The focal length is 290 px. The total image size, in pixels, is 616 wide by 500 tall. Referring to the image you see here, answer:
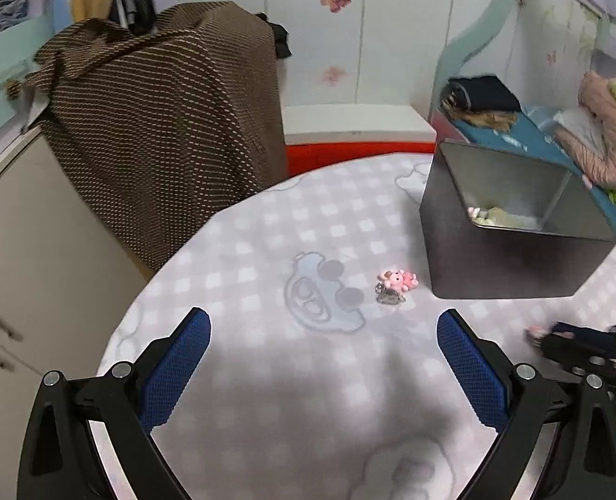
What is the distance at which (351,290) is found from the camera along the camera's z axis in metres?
0.18

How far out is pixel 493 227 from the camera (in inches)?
4.84

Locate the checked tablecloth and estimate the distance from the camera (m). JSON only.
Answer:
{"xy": [240, 266], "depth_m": 0.200}

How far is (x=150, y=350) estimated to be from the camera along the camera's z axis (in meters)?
0.08

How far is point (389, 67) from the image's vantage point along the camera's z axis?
1.04 metres

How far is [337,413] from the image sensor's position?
0.13 metres

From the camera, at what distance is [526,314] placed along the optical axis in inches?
6.20

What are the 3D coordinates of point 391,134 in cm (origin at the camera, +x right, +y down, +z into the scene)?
(31.0, -43.4, 97.9)

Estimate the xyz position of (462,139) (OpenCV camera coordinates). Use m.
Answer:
(0.614, -0.435, 0.954)

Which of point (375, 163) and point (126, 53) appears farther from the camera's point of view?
point (126, 53)

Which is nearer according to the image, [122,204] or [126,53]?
[126,53]

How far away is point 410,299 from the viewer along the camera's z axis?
177 mm

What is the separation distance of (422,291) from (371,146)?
0.92m

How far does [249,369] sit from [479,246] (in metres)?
0.14

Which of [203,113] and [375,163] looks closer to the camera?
[375,163]

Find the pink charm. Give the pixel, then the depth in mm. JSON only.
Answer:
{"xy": [397, 286], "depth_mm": 178}

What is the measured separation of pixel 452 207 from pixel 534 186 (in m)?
0.12

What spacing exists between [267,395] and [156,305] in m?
0.10

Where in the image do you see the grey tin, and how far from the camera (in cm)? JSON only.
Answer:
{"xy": [509, 257], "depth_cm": 13.5}

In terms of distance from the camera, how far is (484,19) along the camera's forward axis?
77.1 cm
